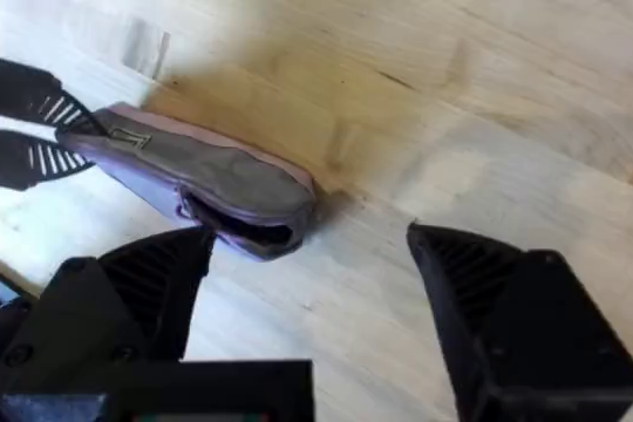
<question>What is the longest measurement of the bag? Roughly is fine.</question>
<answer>18 centimeters</answer>
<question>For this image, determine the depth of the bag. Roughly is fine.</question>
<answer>32 centimeters</answer>
